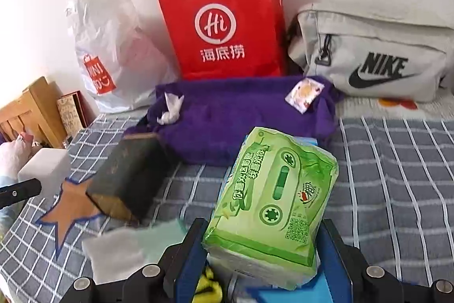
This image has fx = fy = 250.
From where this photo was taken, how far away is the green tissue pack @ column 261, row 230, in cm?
10.5 cm
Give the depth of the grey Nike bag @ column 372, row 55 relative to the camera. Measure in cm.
38.3 cm
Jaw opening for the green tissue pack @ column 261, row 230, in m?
0.048 m
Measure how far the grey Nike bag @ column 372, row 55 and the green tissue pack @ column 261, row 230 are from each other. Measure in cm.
40.8 cm
